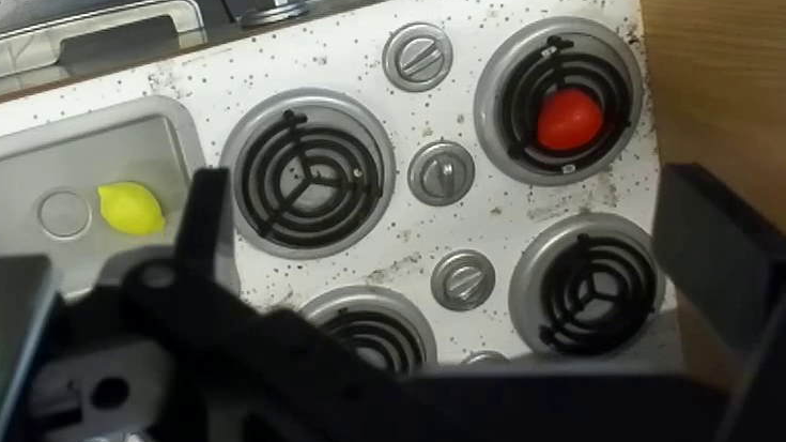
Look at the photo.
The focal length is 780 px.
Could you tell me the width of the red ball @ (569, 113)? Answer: ~5.1 cm
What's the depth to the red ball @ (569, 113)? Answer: ~59.7 cm
